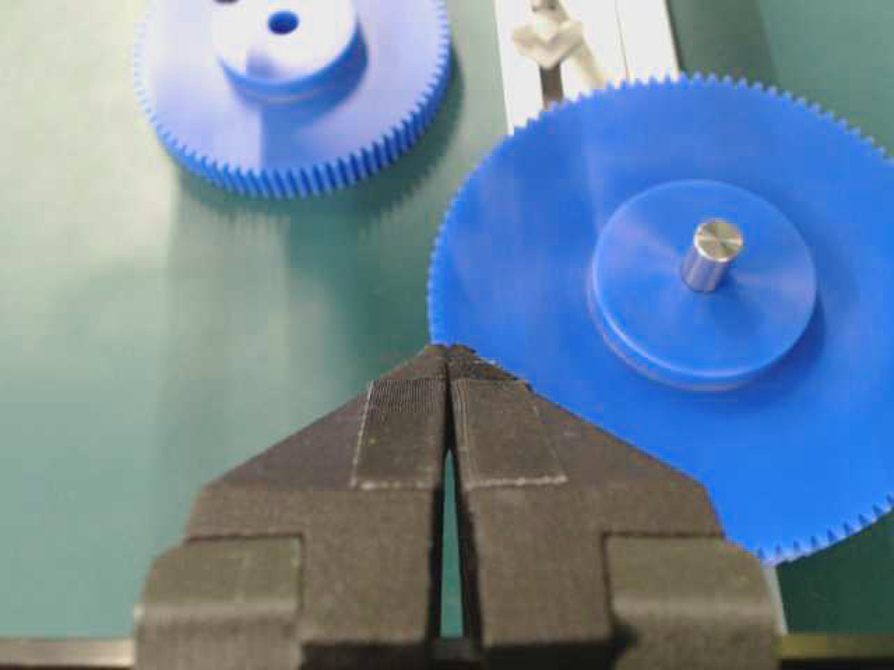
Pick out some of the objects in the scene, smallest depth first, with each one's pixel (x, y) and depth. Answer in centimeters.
- metal shaft: [717, 242], 22.3 cm
- large blue gear: [795, 459], 22.9 cm
- white metal bracket: [595, 43], 32.5 cm
- small blue gear: [259, 98], 32.6 cm

